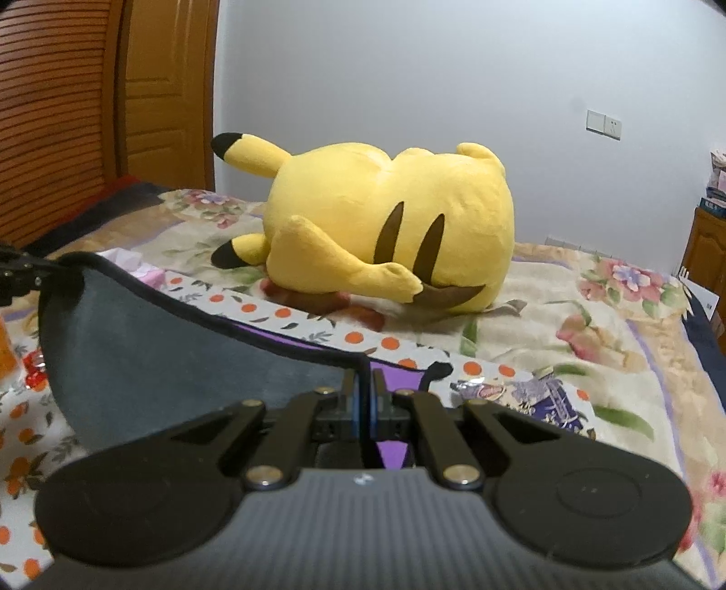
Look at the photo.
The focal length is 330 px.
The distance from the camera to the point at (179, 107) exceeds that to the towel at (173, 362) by 47.0 inches.
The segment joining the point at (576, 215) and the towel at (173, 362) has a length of 61.4 inches.
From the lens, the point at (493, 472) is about 2.5 inches away.
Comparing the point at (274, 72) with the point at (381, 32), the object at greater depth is the point at (274, 72).
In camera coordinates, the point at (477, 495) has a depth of 1.9 inches.
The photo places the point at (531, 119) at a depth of 45.2 inches.
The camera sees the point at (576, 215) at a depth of 49.2 inches.
